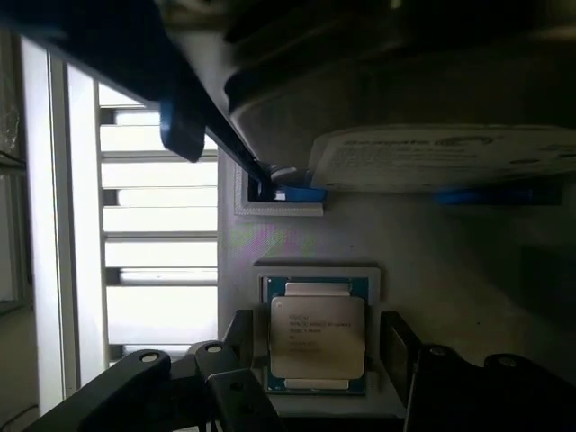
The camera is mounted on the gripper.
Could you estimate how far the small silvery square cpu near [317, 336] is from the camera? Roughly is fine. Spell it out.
Sixteen centimetres

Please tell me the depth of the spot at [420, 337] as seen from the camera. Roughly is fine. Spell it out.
Seventeen centimetres

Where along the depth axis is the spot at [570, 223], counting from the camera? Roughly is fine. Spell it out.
Sixteen centimetres

